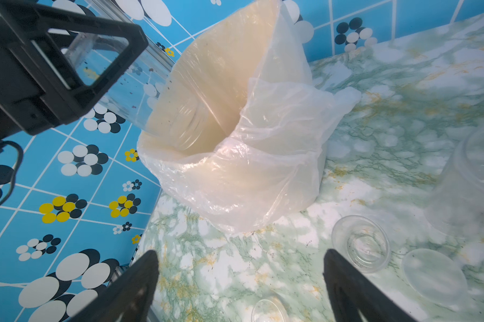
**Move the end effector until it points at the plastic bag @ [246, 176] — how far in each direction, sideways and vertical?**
0.008 m to the right; 0.008 m up

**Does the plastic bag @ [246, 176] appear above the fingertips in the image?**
yes

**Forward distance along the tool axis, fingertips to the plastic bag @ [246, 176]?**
0.065 m

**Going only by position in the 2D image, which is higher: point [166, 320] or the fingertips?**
the fingertips

